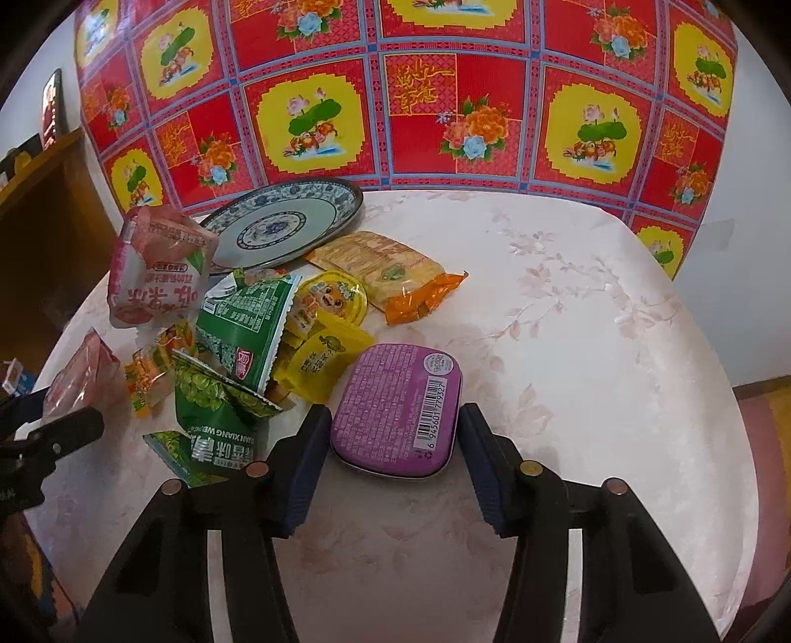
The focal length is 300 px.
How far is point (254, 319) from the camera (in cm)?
12.3
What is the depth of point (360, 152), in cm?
26.8
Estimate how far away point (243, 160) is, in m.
0.27
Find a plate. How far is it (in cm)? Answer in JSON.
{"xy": [276, 224], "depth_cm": 25.3}
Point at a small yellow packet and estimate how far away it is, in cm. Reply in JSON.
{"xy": [336, 342], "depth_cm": 13.9}
